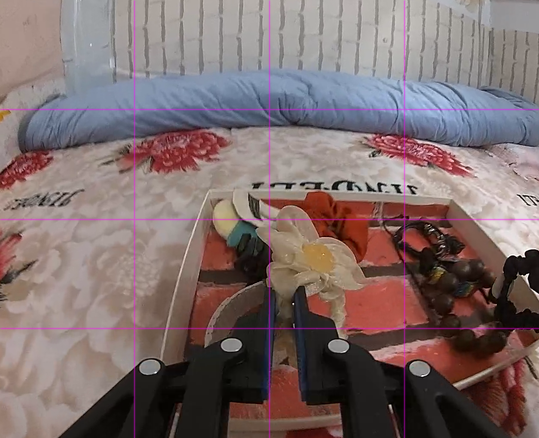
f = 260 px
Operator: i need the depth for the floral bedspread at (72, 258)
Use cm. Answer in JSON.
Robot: {"value_cm": 24.0}
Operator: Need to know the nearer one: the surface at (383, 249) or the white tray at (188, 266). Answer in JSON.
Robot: {"value": "white tray at (188, 266)"}
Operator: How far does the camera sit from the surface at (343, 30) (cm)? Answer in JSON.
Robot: {"value_cm": 85.7}
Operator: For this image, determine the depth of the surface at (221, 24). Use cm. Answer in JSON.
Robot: {"value_cm": 83.8}
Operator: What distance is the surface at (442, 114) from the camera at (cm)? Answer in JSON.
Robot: {"value_cm": 62.9}
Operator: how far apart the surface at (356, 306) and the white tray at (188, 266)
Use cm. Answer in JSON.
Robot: {"value_cm": 14.1}
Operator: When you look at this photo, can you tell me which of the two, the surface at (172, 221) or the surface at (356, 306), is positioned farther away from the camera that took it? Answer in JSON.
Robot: {"value": "surface at (172, 221)"}
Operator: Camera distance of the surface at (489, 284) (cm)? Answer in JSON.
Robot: {"value_cm": 17.9}
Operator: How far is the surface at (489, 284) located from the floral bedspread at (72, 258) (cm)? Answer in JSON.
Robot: {"value_cm": 44.4}
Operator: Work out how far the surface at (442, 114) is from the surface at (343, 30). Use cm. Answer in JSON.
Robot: {"value_cm": 56.2}
